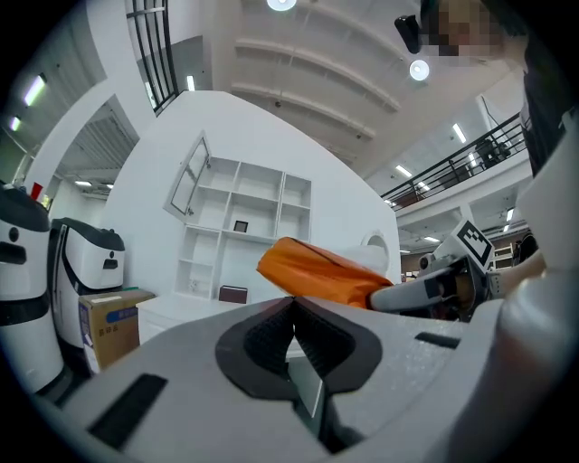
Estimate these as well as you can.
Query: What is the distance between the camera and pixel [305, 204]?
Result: Approx. 4.3 feet.
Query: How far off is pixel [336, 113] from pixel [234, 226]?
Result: Approx. 16.1 feet.
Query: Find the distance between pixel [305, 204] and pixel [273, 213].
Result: Approx. 1.0 feet.
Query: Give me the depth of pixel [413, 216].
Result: Approx. 10.1 feet.
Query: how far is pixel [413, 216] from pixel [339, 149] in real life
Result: Approx. 11.7 feet.
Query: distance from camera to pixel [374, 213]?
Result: Approx. 5.9 feet.
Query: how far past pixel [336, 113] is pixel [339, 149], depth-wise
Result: Approx. 3.8 feet.
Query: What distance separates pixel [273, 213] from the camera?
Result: Approx. 4.3 feet.
